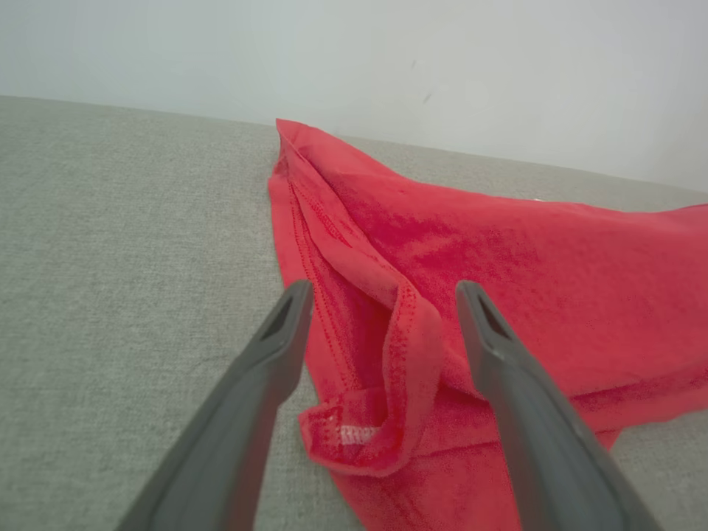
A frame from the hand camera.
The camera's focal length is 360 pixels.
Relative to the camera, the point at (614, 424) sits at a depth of 6 in.
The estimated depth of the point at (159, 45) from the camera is 17 in.
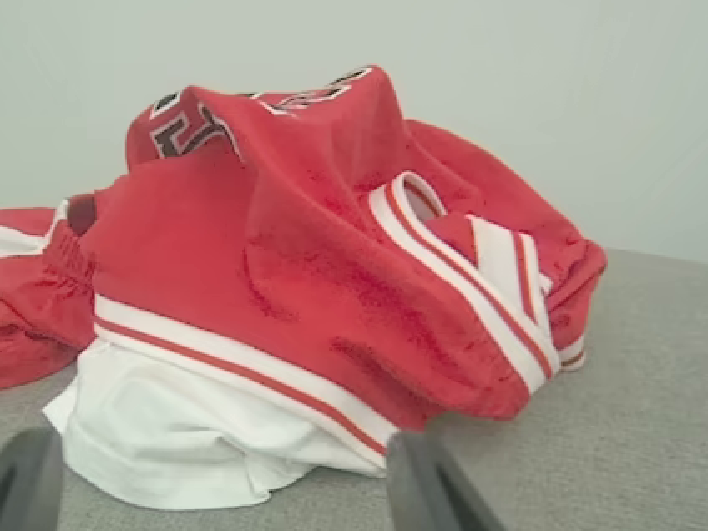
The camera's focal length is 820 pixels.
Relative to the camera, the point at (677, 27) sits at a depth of 28 in.
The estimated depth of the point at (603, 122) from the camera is 30 in.
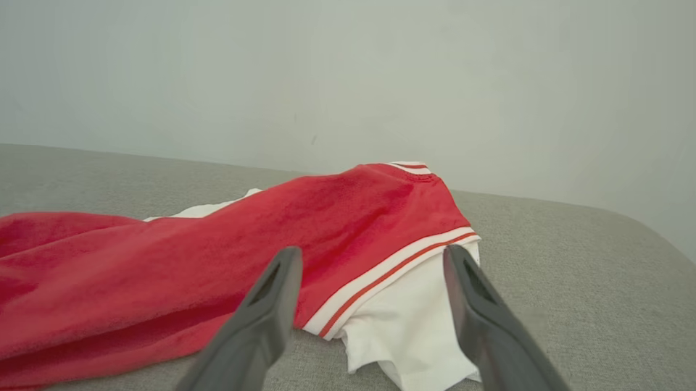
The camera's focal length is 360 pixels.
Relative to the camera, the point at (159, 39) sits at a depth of 26 in.
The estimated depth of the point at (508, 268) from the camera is 12 in.
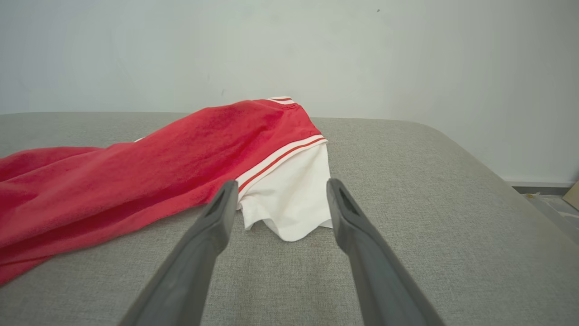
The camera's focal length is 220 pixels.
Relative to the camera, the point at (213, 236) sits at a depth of 3 in.
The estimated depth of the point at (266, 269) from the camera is 7 in.
